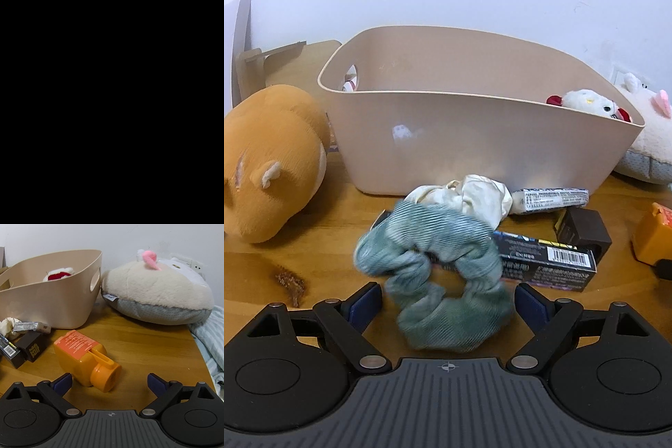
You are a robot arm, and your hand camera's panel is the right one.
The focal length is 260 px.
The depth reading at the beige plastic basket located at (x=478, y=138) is 16.6 cm.
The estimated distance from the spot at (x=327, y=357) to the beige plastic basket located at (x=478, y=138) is 15.2 cm.
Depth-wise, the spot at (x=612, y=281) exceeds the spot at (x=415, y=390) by 13.5 cm.
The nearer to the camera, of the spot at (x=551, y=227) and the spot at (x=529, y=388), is the spot at (x=529, y=388).
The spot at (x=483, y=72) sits 30.3 cm from the camera.
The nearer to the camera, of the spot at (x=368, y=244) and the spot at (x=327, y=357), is the spot at (x=327, y=357).
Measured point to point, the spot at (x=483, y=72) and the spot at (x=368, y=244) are 28.7 cm apart.
